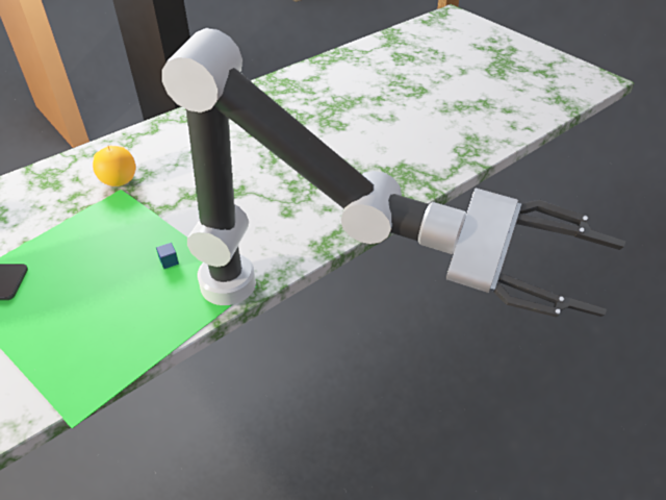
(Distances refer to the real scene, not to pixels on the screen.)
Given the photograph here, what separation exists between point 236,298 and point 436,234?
322 mm

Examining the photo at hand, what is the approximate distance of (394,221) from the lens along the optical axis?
73.6cm

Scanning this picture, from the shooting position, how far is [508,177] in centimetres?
210.1

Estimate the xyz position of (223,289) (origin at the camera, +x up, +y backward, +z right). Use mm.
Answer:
(-56, -863, -159)

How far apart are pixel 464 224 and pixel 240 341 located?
3.286ft

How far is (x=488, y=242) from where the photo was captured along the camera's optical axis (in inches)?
28.07

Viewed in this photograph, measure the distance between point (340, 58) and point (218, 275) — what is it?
78.3 centimetres

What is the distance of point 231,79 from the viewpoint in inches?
25.49

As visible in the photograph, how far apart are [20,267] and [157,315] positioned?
248mm

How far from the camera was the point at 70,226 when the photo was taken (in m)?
1.010

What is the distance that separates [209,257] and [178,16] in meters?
1.265

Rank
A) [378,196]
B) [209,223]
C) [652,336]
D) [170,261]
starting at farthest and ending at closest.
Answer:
1. [652,336]
2. [170,261]
3. [209,223]
4. [378,196]

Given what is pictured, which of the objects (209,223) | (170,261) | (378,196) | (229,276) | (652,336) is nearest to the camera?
(378,196)

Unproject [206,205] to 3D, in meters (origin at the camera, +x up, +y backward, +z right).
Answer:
(0.057, -0.769, -0.163)

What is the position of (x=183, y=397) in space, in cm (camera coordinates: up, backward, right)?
(-36.4, -147.4, -36.9)

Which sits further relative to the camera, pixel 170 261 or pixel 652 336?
pixel 652 336

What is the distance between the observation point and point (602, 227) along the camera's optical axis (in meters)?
1.915

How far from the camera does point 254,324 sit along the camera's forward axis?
1636 millimetres

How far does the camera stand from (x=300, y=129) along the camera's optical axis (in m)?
0.690

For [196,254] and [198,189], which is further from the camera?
[196,254]

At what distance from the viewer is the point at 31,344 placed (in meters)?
0.836

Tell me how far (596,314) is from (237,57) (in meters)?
0.502

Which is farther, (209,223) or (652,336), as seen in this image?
(652,336)
